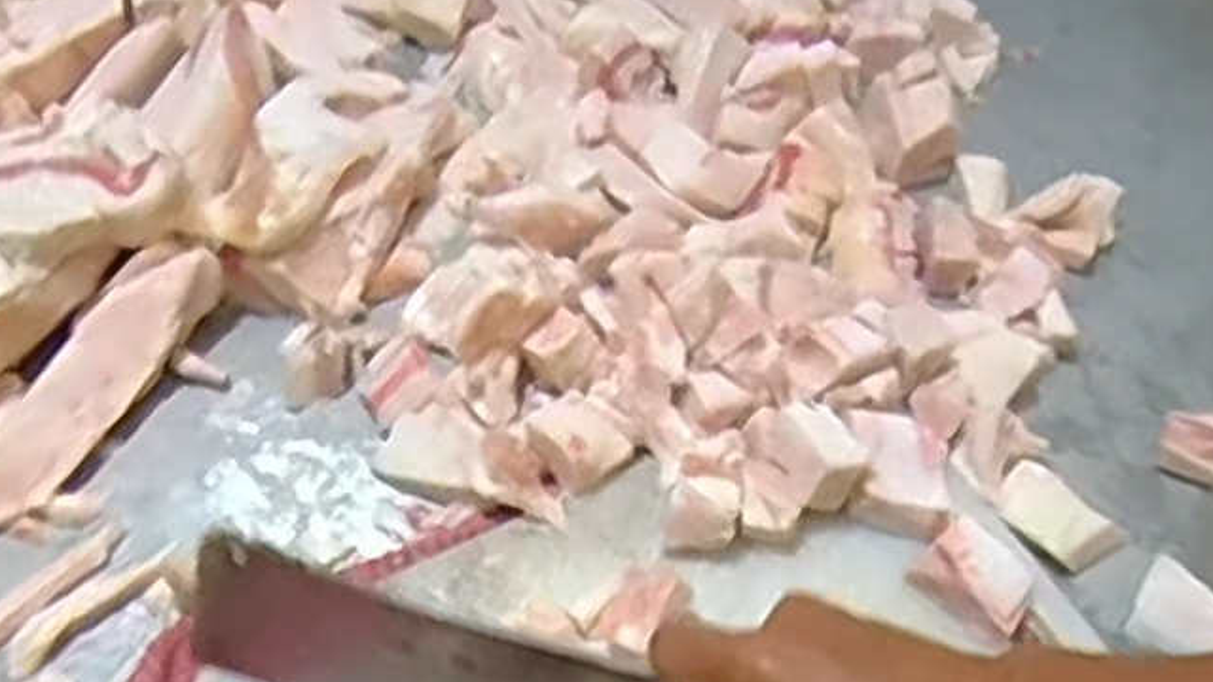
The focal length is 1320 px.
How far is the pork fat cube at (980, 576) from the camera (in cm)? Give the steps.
Opposite edges: (929, 544), (1027, 610)
Real span: about 5.2 cm
Span in pixels = sqrt((1027 - 929)^2 + (610 - 544)^2) = 118 px
Depth = focal length * real span / span in pixels = 1320 * 5.2 / 118 = 58.2 cm
